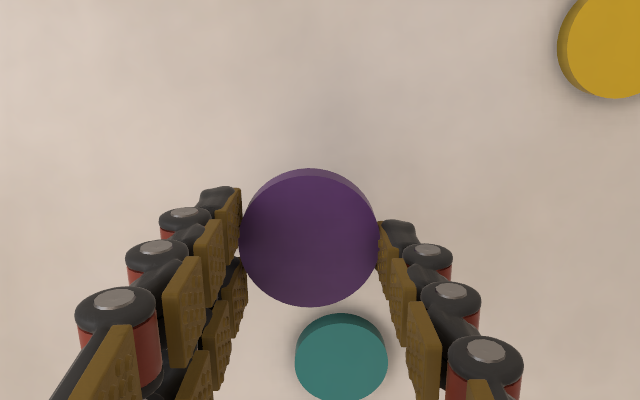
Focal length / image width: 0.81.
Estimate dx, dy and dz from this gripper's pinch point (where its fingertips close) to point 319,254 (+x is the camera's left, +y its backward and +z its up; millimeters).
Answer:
(-3, -10, 4)

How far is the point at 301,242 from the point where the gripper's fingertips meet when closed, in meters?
0.012

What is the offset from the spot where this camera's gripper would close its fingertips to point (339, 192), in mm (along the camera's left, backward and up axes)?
(-10, -4, 25)

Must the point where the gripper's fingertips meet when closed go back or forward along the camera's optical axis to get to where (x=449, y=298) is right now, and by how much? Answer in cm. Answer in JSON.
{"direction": "back", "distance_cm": 4.0}

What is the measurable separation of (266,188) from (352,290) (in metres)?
0.047

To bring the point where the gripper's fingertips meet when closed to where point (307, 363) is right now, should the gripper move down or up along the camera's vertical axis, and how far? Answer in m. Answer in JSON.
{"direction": "down", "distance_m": 0.061}

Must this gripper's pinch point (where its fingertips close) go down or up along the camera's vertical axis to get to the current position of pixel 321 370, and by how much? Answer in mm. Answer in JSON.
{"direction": "down", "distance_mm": 65}

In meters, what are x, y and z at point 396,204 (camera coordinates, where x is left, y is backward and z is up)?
(-0.037, -0.251, -0.002)

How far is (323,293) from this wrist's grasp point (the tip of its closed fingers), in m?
0.018

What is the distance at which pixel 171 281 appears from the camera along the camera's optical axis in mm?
112

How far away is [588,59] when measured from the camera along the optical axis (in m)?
0.221

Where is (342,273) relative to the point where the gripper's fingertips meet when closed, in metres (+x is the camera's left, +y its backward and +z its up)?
(-0.011, -0.012, -0.003)

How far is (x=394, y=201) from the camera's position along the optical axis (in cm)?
25.1

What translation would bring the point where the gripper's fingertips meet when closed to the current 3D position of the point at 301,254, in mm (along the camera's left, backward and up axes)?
(3, -10, 4)

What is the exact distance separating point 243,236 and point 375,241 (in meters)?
0.045

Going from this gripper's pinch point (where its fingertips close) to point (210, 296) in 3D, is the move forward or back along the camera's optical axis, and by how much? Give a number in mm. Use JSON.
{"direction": "back", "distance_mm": 32}

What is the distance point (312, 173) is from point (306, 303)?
1.83 inches

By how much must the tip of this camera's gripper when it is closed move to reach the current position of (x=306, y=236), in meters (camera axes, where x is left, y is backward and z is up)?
(0.001, -0.008, 0.010)

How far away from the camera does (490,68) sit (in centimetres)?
23.2

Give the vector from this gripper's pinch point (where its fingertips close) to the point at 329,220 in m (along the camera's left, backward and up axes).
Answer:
(-0.007, -0.006, 0.016)
